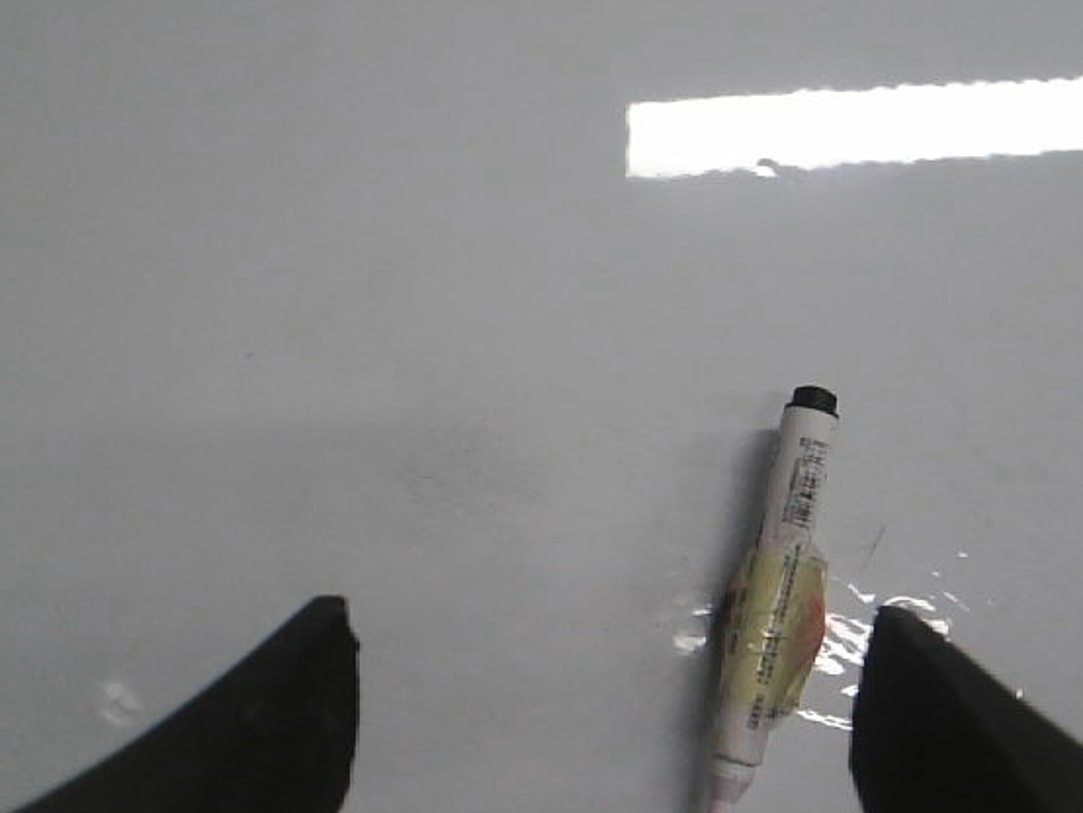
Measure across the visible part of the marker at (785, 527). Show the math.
Physical size ≈ 10.3 cm
Edge pixels: (759, 764), (801, 387)
Apparent size = √((801 − 759)² + (764 − 387)²) = 379 px
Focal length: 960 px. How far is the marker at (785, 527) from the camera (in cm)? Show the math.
Depth = focal length × physical size ÷ apparent size = 960 × 10.3 ÷ 379 = 26.1 cm
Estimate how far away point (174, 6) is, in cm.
29.8
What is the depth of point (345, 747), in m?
0.10
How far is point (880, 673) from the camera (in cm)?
10.4
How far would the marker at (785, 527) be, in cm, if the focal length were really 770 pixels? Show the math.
Depth = focal length × physical size ÷ apparent size = 770 × 10.3 ÷ 379 = 20.9 cm
